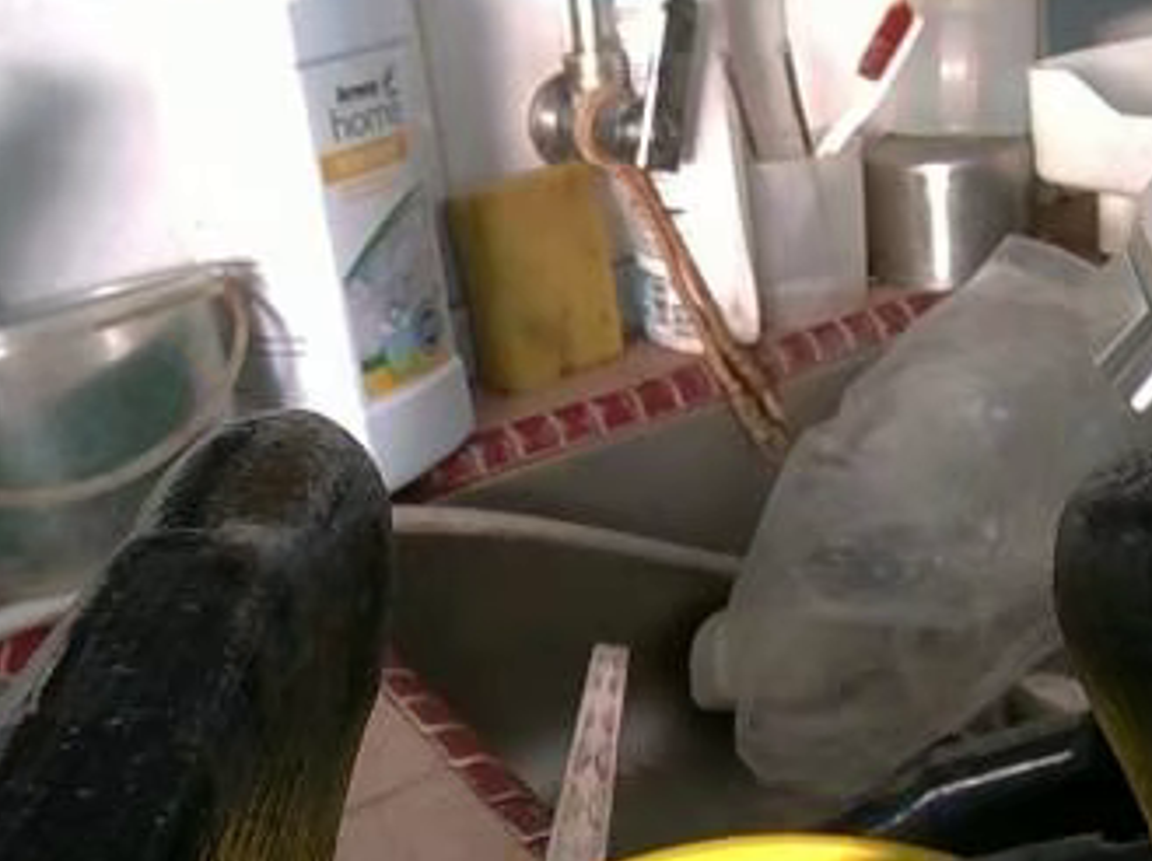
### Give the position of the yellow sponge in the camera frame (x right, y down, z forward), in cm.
(-4.3, -6.5, 60.7)

